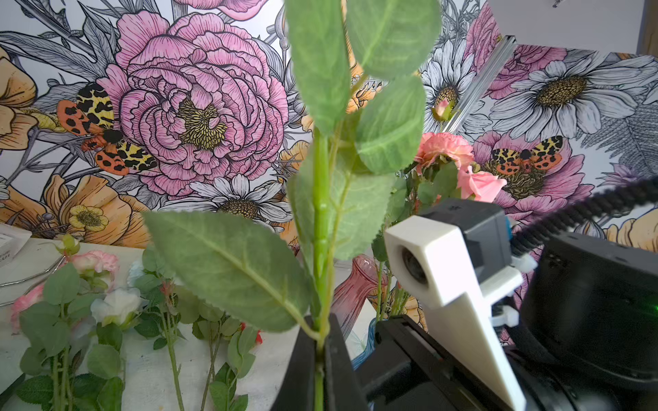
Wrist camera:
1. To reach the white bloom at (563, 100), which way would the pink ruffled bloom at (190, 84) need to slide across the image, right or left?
Right.
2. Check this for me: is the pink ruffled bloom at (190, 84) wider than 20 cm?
Yes.
